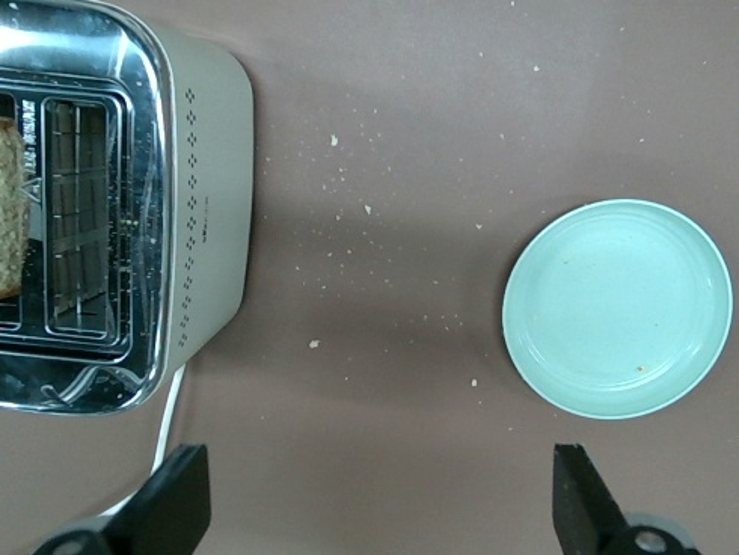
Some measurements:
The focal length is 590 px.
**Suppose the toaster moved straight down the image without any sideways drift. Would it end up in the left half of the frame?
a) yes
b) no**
a)

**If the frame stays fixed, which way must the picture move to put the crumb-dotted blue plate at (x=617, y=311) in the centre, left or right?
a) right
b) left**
b)

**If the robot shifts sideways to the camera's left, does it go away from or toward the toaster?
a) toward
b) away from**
a)

